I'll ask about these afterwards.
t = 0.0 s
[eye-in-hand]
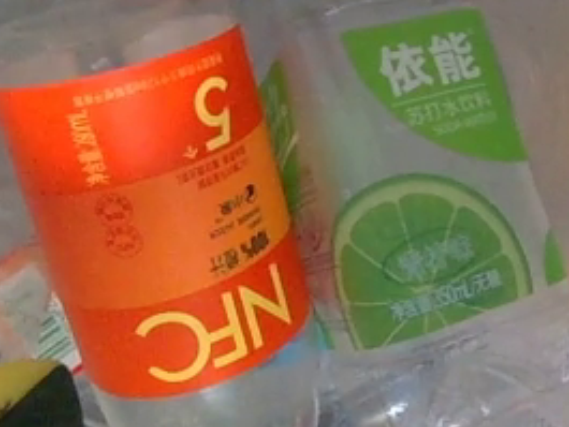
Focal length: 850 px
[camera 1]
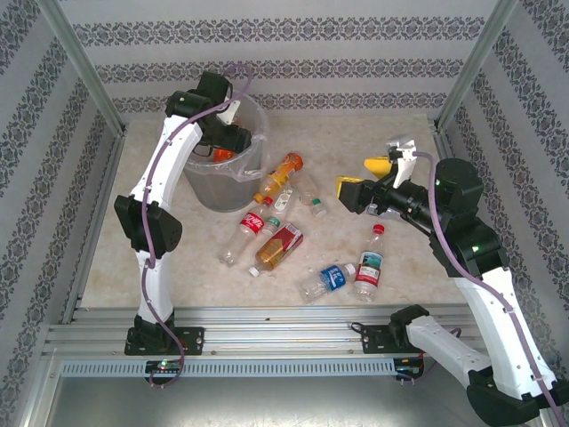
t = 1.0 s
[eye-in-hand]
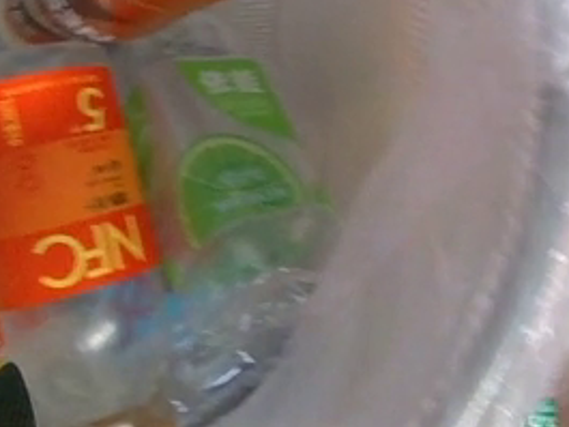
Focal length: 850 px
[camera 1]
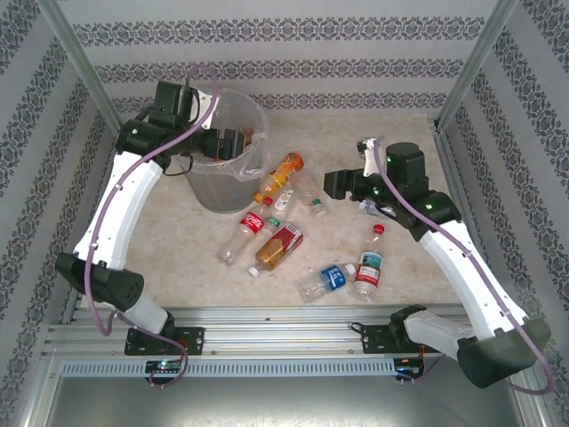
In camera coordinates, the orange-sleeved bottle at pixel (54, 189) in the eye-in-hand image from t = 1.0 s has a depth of twelve inches.
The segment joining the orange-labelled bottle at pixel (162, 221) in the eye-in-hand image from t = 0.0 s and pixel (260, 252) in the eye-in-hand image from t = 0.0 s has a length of one inch.
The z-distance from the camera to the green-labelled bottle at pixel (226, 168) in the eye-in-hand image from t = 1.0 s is twelve inches.
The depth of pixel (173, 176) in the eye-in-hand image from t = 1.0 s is twelve inches.
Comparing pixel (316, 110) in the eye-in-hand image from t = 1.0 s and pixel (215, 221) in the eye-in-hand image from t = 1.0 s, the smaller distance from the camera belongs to pixel (215, 221) in the eye-in-hand image from t = 1.0 s.
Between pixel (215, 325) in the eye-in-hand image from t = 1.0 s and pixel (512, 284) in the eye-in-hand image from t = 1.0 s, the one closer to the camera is pixel (512, 284) in the eye-in-hand image from t = 1.0 s.
